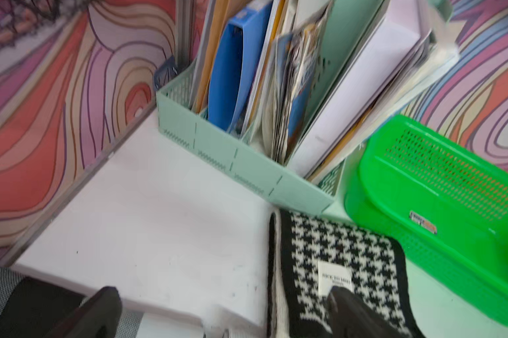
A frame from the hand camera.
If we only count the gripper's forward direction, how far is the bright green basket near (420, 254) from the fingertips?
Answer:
about 20.2 centimeters
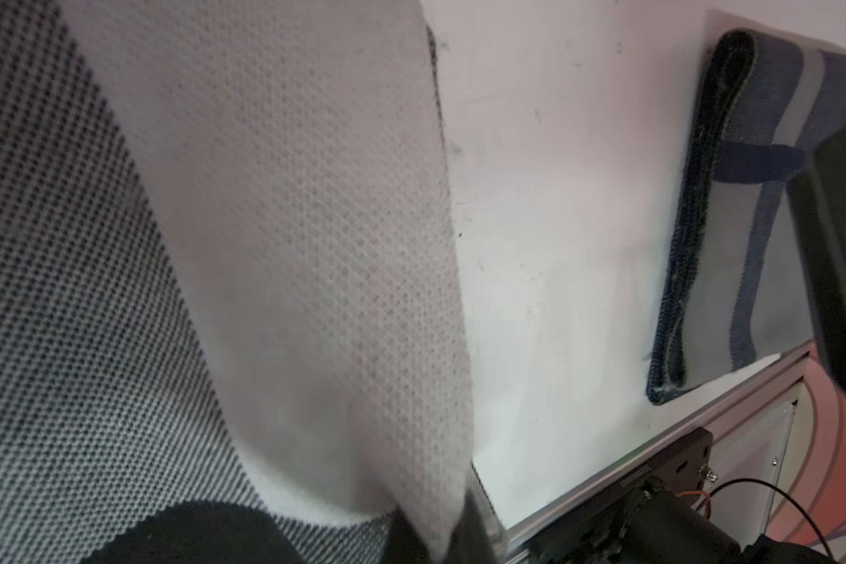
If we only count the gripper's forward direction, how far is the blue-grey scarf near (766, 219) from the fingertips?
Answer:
about 20.0 centimeters
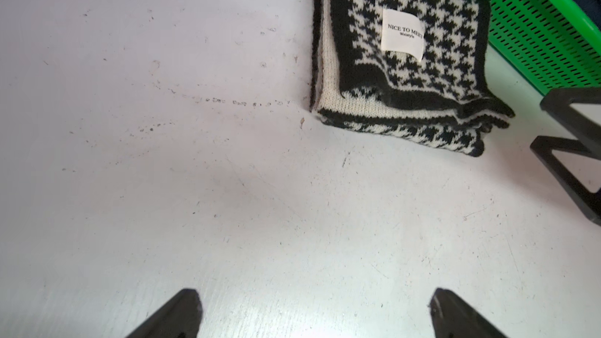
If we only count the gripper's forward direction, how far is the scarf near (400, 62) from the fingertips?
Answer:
about 18.8 centimeters
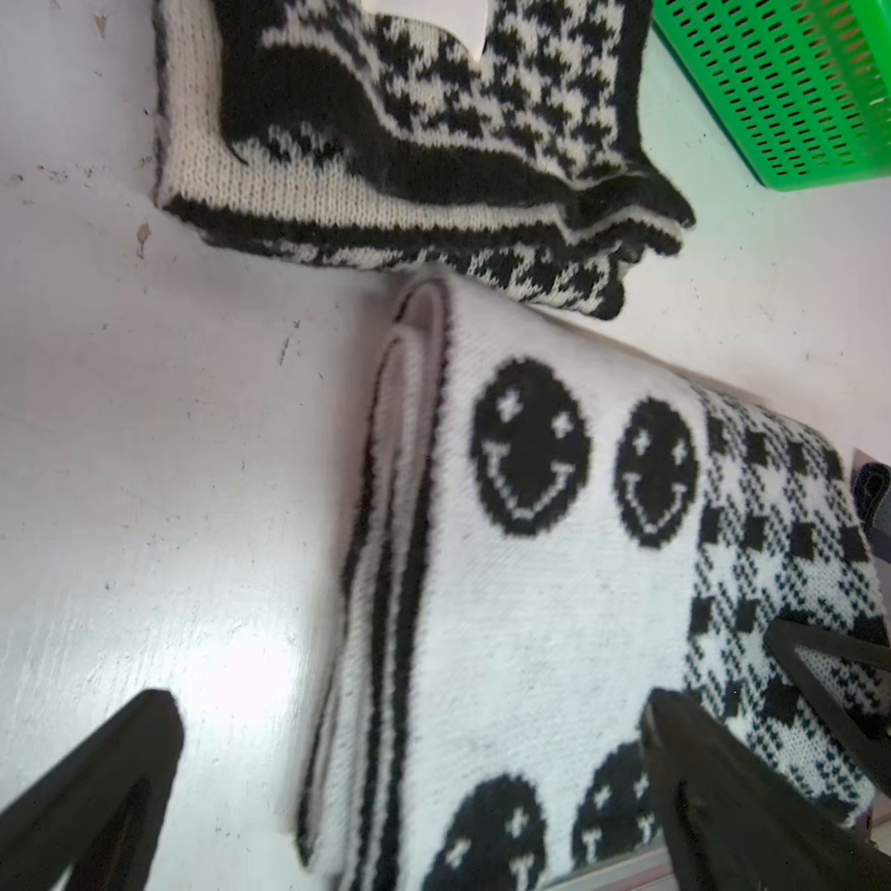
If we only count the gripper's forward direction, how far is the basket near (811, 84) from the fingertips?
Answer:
about 26.3 centimeters
